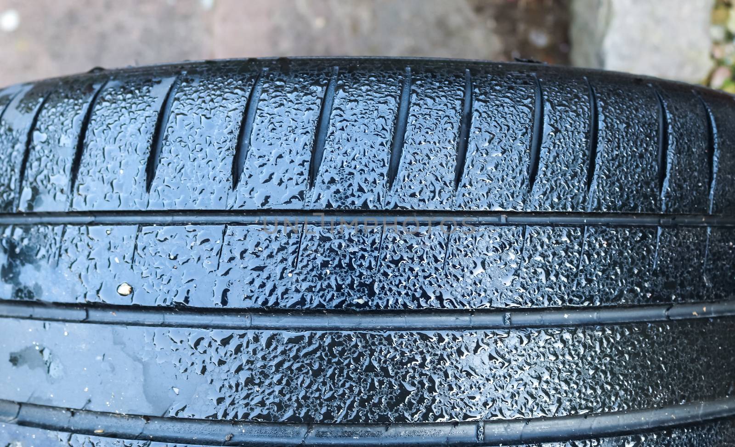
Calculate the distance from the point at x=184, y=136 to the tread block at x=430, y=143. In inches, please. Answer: About 3 inches.
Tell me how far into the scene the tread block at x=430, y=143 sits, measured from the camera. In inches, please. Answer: About 9 inches.
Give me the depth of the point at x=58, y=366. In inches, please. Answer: About 9 inches.
